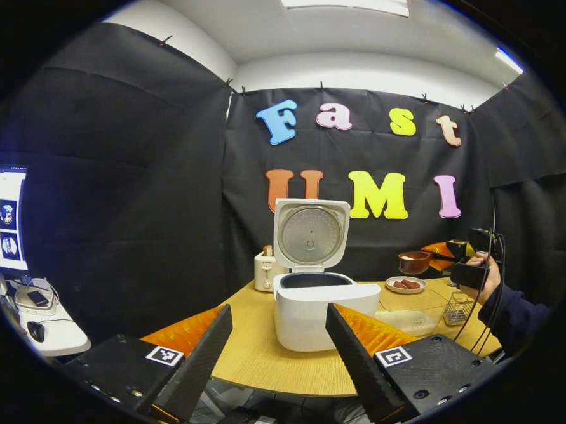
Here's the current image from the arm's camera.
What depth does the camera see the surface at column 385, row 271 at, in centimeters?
98.4

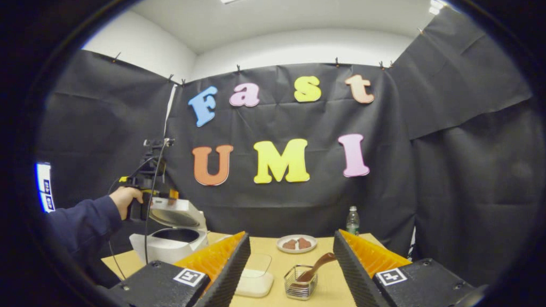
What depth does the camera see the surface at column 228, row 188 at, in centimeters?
109.3

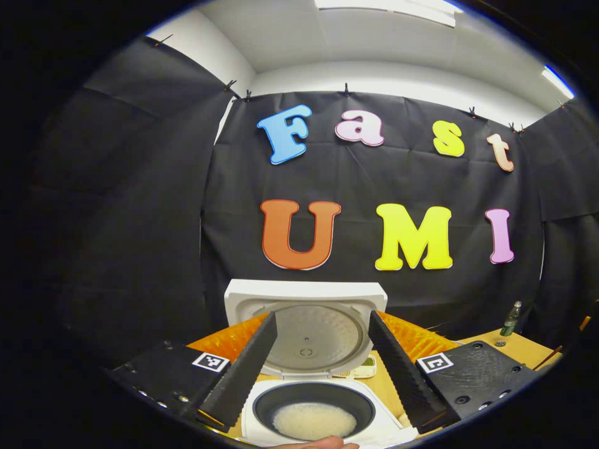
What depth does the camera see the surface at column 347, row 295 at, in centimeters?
22.7

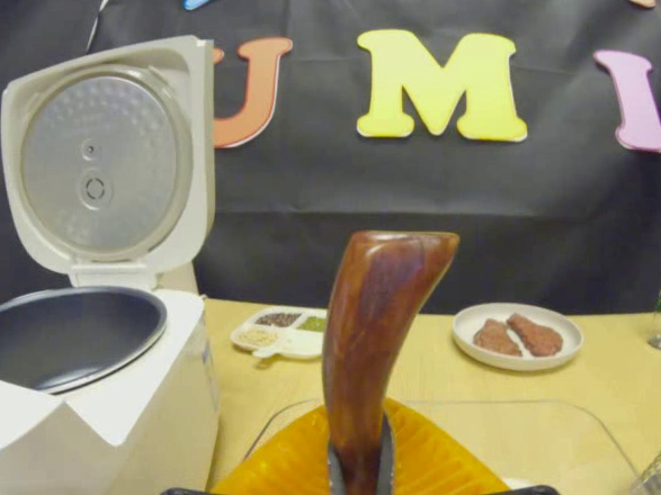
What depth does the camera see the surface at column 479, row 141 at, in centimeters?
65.6

